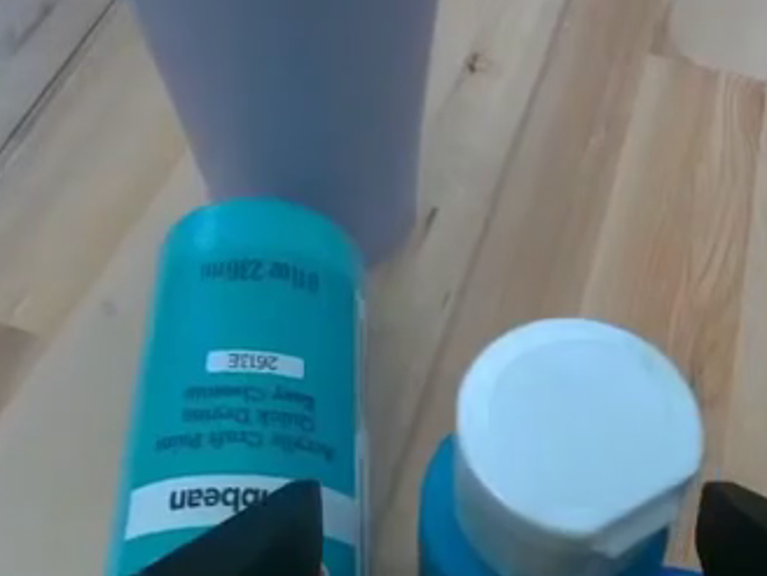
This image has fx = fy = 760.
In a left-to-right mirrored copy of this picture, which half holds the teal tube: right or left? Right
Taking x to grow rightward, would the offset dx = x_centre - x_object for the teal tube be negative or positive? Positive
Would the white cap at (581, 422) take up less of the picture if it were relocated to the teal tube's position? Yes
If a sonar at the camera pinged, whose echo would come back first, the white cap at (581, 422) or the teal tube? The white cap
